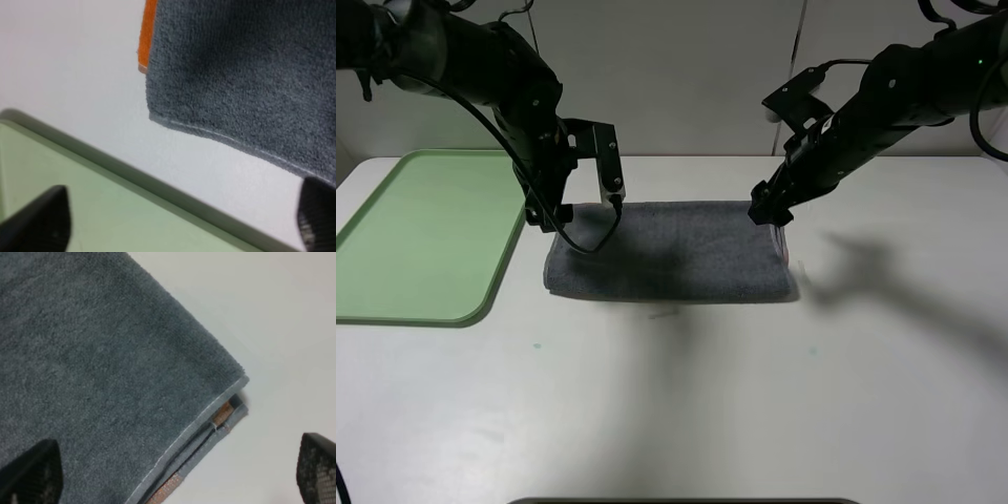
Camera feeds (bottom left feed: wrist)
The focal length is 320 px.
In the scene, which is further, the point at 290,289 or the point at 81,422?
the point at 290,289

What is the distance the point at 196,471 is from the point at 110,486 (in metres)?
0.058

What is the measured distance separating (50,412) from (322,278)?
22.5 cm

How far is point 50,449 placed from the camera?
10.0 cm

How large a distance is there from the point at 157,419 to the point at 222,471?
0.193 feet

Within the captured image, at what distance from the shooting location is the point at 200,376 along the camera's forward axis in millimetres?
209

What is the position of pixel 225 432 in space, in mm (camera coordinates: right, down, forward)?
(39, 38, 222)

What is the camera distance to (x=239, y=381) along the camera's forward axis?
20.6 centimetres

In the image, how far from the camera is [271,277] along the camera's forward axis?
24.6 cm

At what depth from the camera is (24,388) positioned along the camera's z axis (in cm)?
19.1

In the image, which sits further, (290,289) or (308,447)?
(290,289)

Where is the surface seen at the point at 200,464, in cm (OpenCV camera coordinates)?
(2.1, 5.8, 21.7)

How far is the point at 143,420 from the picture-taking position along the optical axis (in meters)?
0.201

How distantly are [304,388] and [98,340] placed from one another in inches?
6.00

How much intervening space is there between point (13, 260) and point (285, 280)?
192mm

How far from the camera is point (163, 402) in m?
0.206

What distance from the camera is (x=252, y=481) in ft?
0.727

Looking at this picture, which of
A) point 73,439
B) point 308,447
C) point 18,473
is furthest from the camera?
point 73,439

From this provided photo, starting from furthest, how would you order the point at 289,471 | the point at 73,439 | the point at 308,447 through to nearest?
the point at 289,471 → the point at 73,439 → the point at 308,447

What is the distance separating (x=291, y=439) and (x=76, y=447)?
0.487 feet

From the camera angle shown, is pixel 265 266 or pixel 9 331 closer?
pixel 9 331

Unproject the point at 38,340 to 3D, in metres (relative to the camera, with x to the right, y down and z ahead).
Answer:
(-0.080, -0.023, 0.196)

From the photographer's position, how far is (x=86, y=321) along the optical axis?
8.00 inches
